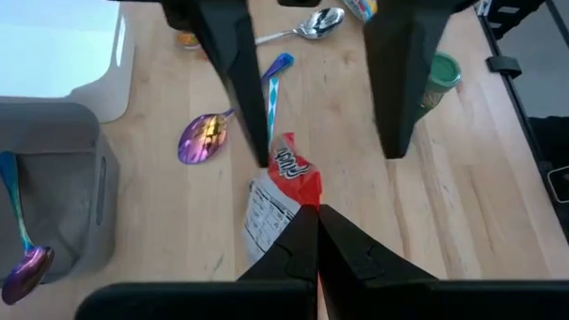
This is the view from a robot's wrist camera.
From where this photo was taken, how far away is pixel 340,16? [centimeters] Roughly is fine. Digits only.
42
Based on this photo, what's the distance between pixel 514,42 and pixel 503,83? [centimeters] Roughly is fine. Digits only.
176
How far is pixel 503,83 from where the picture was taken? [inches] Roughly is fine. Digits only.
18
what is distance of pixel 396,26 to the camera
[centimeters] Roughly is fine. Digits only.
12
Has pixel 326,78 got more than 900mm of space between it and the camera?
no
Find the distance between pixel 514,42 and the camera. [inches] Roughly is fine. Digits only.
70
